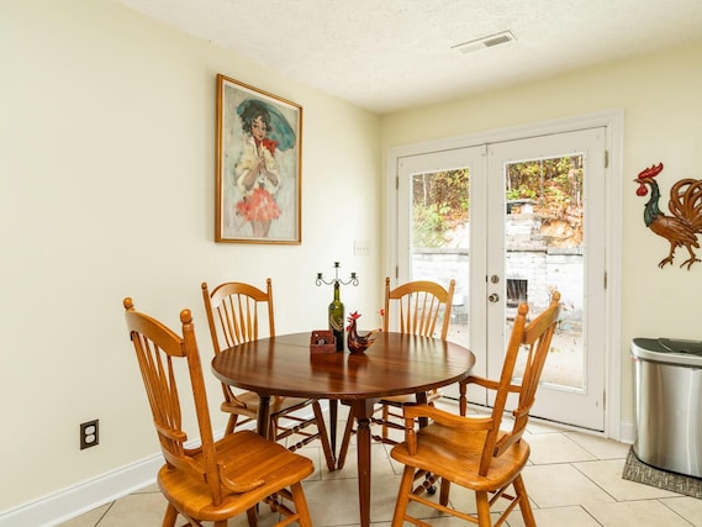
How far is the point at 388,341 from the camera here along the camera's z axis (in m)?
2.38

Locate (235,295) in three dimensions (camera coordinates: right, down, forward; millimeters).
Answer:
(-744, 207, 2938)

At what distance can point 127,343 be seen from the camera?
2.36 meters

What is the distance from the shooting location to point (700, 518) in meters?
2.00

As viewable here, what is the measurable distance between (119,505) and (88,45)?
222cm

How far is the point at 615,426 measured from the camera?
2.89m

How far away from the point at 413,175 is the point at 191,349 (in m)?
3.01

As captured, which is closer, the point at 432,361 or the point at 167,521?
the point at 167,521

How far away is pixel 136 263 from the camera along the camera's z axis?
2.41 meters

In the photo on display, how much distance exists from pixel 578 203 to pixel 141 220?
2.75m

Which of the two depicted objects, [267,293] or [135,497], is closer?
[135,497]

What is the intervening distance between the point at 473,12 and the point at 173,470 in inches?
97.6

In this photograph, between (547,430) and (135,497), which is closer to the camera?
(135,497)

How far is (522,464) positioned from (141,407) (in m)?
1.92

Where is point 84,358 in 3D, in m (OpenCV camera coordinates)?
(-1.27, 0.45, 2.21)

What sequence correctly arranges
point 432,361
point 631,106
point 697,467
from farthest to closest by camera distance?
point 631,106 → point 697,467 → point 432,361

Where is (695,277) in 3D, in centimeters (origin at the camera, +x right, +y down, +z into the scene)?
(204, 8, 260)

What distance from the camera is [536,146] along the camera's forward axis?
3.22 meters

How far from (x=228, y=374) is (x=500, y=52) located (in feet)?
8.06

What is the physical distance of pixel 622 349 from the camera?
2871 millimetres

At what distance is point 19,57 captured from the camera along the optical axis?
1.99 meters

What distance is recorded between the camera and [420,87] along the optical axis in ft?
11.1

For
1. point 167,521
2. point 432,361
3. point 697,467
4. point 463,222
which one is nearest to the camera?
point 167,521
